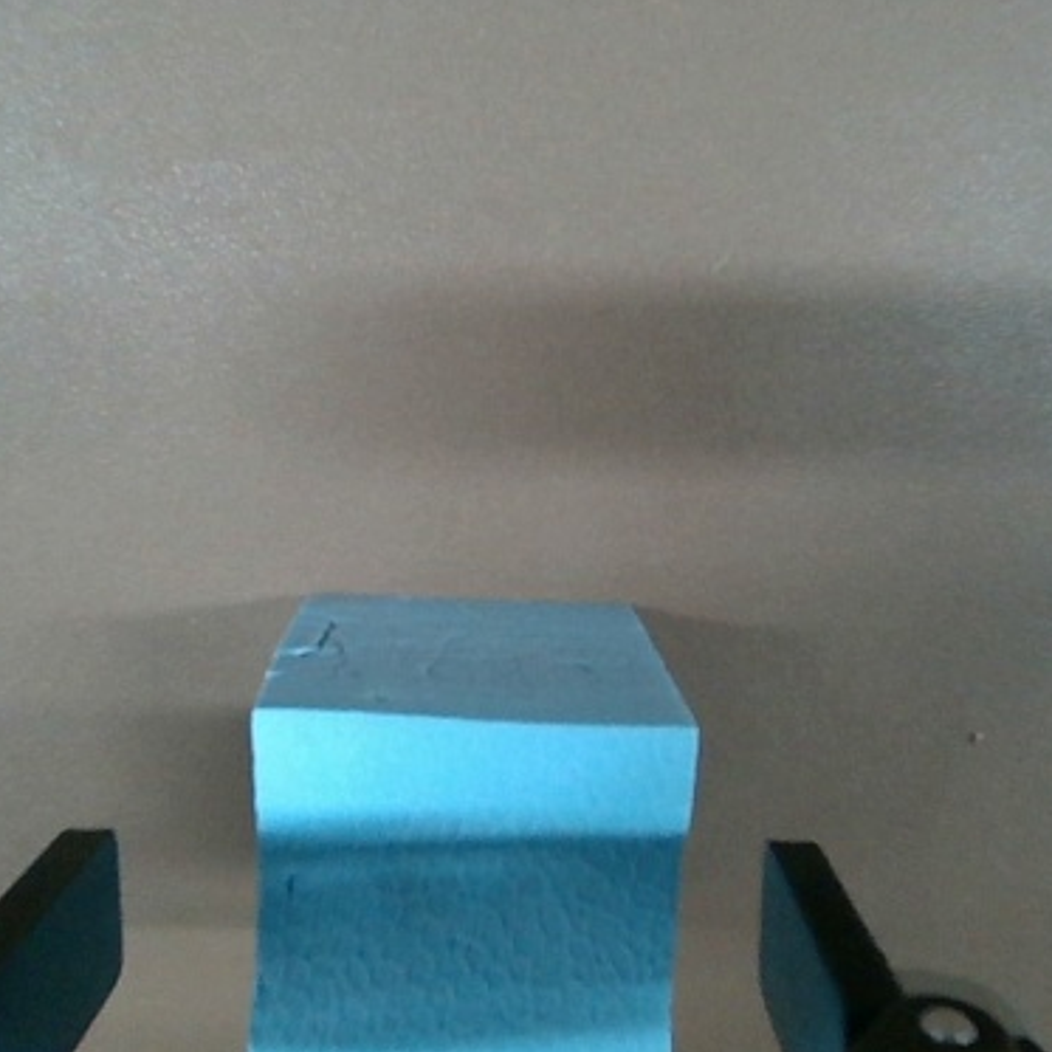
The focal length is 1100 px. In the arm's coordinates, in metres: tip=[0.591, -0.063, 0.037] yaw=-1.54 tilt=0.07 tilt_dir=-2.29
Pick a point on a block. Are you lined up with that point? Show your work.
Block: at (469, 889)
Spot straight below the gripper: (442, 904)
Offset right in the picture ≈ 0.004 m
Offset up in the picture ≈ 0.011 m
Picture right, in the arm's axes = (cos(yaw), sin(yaw)) = (cos(-1.54), sin(-1.54)) = (0.031, -1.000)
Picture up, in the arm's axes = (-sin(yaw), cos(yaw)) = (1.000, 0.031)
Move = offset right × picture right + offset up × picture up = 0.004 × (0.031, -1.000) + 0.011 × (1.000, 0.031) = (0.011, -0.004) m
New position = tip + move = (0.591, -0.063) + (0.011, -0.004) = (0.602, -0.067) m
Distance to move = √(0.011² + (-0.004)²) = 0.012 m
Lined up (within 0.02 m)? 0.012 < 0.02, so yes
